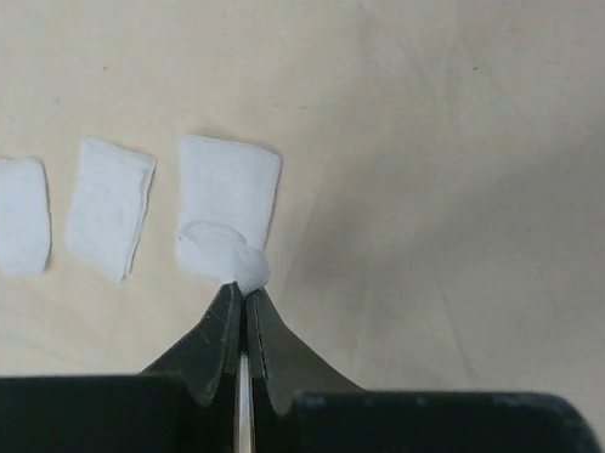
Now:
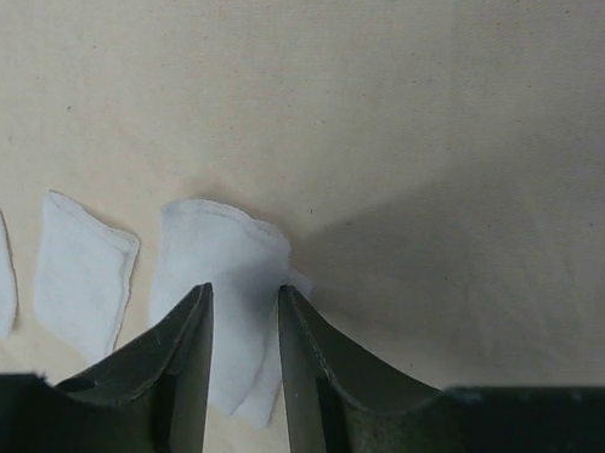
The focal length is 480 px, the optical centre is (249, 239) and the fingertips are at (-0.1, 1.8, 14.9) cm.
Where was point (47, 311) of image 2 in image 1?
[77, 241]
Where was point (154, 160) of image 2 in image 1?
[168, 96]
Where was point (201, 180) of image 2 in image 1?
[204, 112]
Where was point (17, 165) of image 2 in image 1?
[60, 121]
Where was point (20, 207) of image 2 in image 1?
[60, 155]
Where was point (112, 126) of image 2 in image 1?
[137, 77]
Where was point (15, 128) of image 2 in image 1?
[60, 92]
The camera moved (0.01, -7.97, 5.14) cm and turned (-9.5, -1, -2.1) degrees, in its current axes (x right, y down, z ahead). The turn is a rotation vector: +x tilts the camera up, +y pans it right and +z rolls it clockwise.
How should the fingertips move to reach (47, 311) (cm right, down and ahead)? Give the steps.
In image 1: (77, 241)
Lens distortion: small
Without the rotation = (77, 241) rotated by (9.5, 1, 2.1) degrees = (86, 155)
Shift in y = 155 − 311 = -156 px
Pixels from centre = 155 − 239 = -84 px
Depth = (focal length × move down − pixels from centre × move ahead) ÷ shift = (480 × (-7.97) − (-84) × 5.14) ÷ (-156) = (-3825.6 − (-431.76)) ÷ (-156) = -3393.84 ÷ (-156) = 21.8 cm
Right of the camera = (x − centre x) × depth ÷ focal length = (47 − 249) × 21.8 ÷ 480 = -9.2 cm
Down from the camera = (y − centre y) × depth ÷ focal length = (311 − 239) × 21.8 ÷ 480 = 3.3 cm
From the fingertips = (right, down, depth) − fingertips = (-9.2, 3.3, 21.8) − (-0.1, 1.8, 14.9) = (-9.1, 1.5, 6.9) cm
Between the fingers? no
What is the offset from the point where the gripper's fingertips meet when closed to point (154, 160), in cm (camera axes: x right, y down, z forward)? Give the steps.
In image 1: (168, 96)
Lens distortion: small
Without the rotation = (168, 96) rotated by (9.5, 1, 2.1) degrees = (179, 2)
Shift in y = 2 − 160 = -158 px
Pixels from centre = 2 − 239 = -237 px
Depth = (focal length × move down − pixels from centre × move ahead) ÷ shift = (480 × (-7.97) − (-237) × 5.14) ÷ (-158) = (-3825.6 − (-1218.18)) ÷ (-158) = -2607.42 ÷ (-158) = 16.5 cm
Right of the camera = (x − centre x) × depth ÷ focal length = (154 − 249) × 16.5 ÷ 480 = -3.3 cm
Down from the camera = (y − centre y) × depth ÷ focal length = (160 − 239) × 16.5 ÷ 480 = -2.7 cm
From the fingertips = (right, down, depth) − fingertips = (-3.3, -2.7, 16.5) − (-0.1, 1.8, 14.9) = (-3.2, -4.5, 1.6) cm
Between the fingers? no
